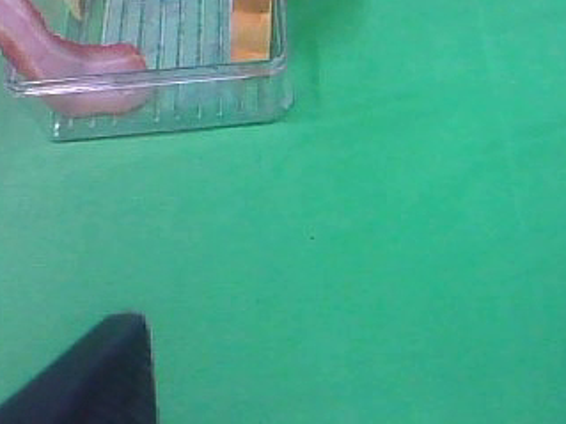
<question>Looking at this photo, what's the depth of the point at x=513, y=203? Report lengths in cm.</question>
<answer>41.7 centimetres.</answer>
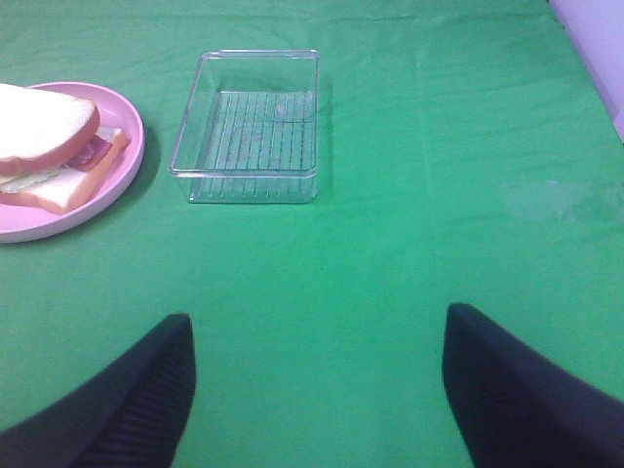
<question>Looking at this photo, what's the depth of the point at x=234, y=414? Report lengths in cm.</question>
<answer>34.2 centimetres.</answer>
